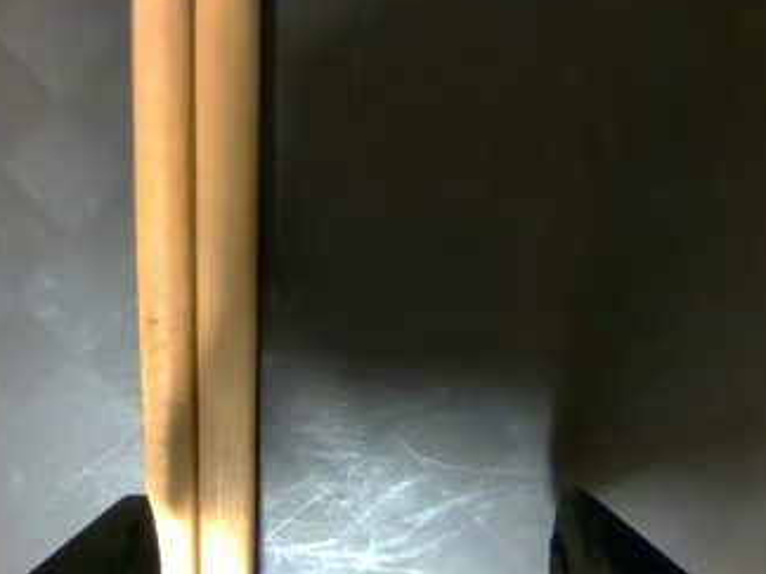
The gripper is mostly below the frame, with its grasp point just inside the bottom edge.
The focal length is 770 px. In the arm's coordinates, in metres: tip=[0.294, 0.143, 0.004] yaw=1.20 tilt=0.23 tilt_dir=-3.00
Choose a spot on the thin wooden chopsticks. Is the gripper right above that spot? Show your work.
Thin wooden chopsticks: pixel (197, 216)
Going straight down, the gripper lands at: (349, 508)
Error right in the picture ≈ -0.019 m
Error up in the picture ≈ 0.041 m
Picture right, in the arm's axes = (cos(yaw), sin(yaw)) = (cos(1.20), sin(1.20)) = (0.362, 0.932)
Picture up, in the arm's axes = (-sin(yaw), cos(yaw)) = (-0.932, 0.362)
Move = error right * picture right + error up * picture up = -0.019 * (0.362, 0.932) + 0.041 * (-0.932, 0.362) = (-0.045, -0.003) m
Goal = tip + move = (0.294, 0.143) + (-0.045, -0.003) = (0.249, 0.140) m
Length of the move = sqrt((-0.045)^2 + (-0.003)^2) = 0.045 m
Lined up (within 0.02 m)? 0.045 >= 0.02, so no
